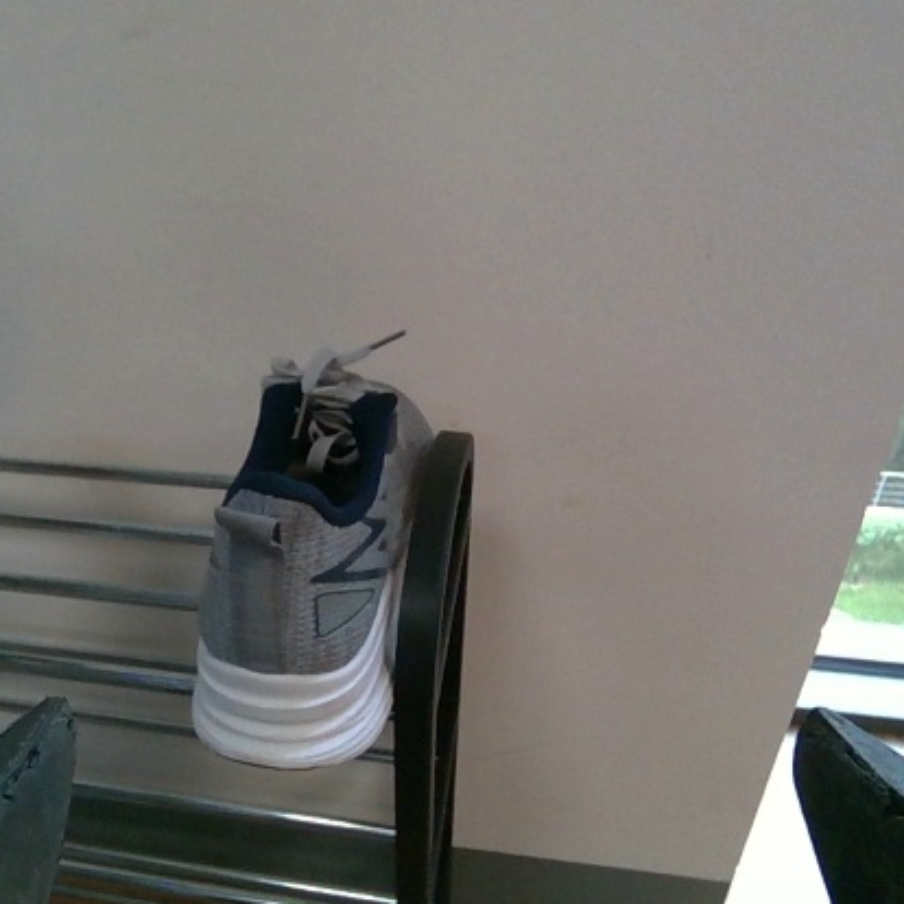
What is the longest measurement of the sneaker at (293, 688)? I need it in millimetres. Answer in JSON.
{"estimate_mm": 182}
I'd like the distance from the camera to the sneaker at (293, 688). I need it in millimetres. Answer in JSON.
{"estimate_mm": 319}
